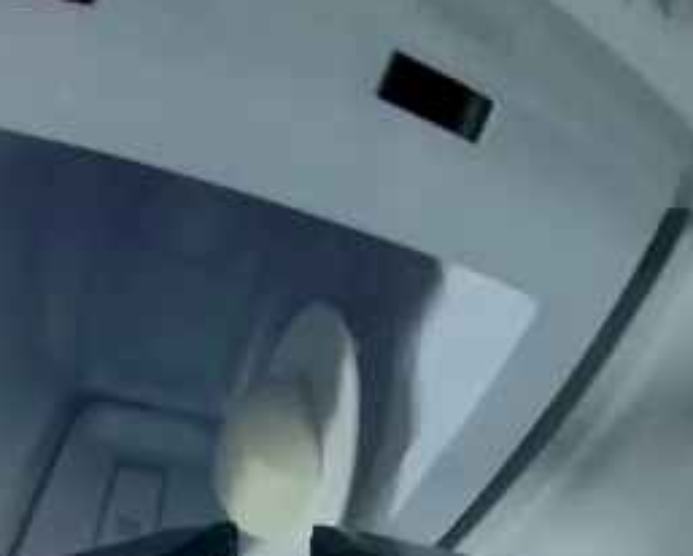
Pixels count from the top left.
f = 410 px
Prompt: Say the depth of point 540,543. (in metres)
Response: Its depth is about 0.122 m.

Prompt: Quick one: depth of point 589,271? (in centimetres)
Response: The camera is 10.2 cm from point 589,271.

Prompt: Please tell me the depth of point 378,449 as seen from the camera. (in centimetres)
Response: 14.8 cm, roughly.

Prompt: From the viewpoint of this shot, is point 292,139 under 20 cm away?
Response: Yes

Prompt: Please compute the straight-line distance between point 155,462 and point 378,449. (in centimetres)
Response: Somewhere around 30.2 cm.

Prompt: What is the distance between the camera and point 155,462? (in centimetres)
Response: Estimated at 34.4 cm.

